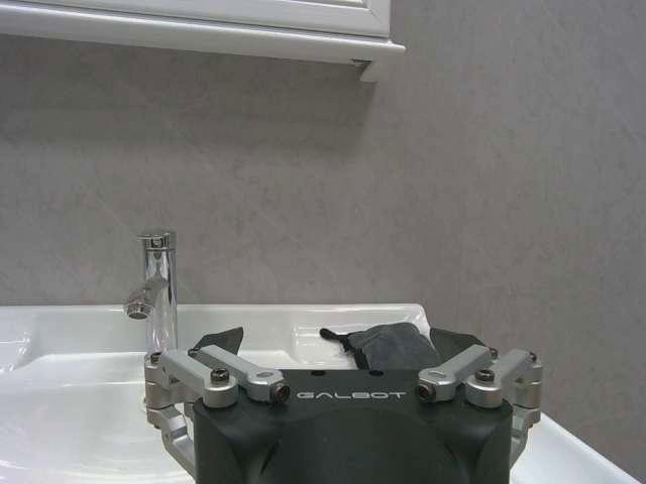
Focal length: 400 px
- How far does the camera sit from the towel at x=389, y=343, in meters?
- Roughly 0.504 m from the viewpoint.
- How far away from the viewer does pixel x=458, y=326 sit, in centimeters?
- Around 64.2 cm.
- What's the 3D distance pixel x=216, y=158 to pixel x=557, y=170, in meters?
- 0.536 m or so.
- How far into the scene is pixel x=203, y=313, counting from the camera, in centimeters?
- Close to 57.2 cm.
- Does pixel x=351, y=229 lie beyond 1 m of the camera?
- no
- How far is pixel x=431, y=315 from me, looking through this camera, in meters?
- Depth: 0.636 m.
